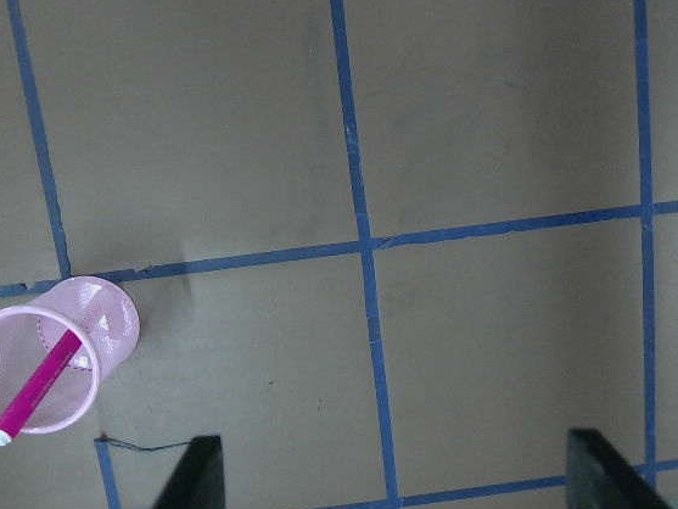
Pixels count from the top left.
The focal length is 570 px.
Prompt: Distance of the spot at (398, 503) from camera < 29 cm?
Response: nope

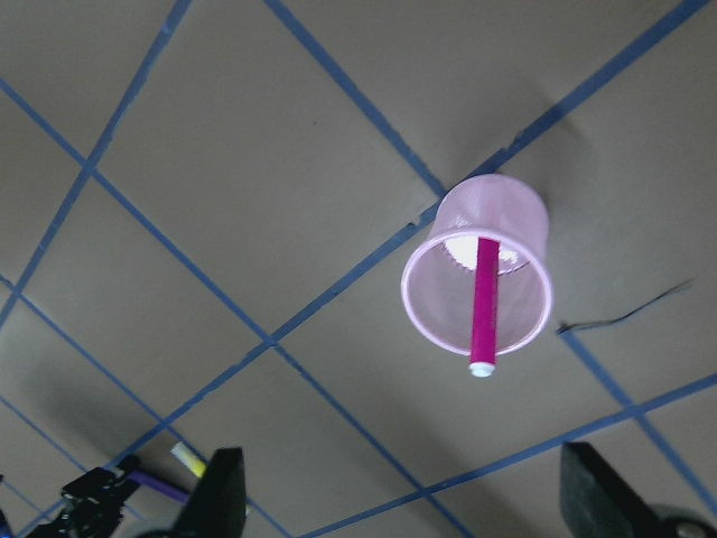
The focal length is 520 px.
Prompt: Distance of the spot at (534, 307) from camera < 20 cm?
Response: nope

